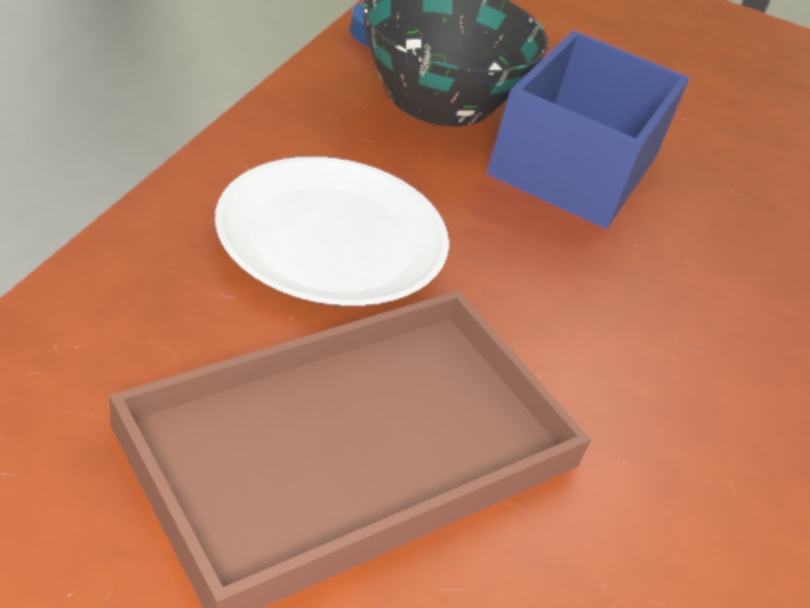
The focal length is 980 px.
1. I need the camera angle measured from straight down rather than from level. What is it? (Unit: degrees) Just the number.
49
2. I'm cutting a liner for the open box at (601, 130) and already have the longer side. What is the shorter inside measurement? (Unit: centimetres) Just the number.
9
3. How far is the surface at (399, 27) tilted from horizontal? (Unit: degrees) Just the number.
64
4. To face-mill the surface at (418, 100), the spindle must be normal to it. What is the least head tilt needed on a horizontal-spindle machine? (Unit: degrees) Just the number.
28
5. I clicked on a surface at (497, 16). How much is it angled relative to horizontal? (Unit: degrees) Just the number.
71
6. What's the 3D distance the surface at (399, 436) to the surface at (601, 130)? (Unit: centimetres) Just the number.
30
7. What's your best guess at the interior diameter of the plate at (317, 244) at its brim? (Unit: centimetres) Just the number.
15
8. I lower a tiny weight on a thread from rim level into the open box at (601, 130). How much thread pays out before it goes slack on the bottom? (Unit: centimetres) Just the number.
7
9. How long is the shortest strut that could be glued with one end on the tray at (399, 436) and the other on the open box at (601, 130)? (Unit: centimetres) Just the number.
17
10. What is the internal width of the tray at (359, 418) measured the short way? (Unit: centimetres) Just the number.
13
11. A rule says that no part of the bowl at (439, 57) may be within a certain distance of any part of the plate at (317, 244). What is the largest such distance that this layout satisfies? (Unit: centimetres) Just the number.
9
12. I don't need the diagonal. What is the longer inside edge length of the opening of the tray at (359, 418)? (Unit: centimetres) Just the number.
22
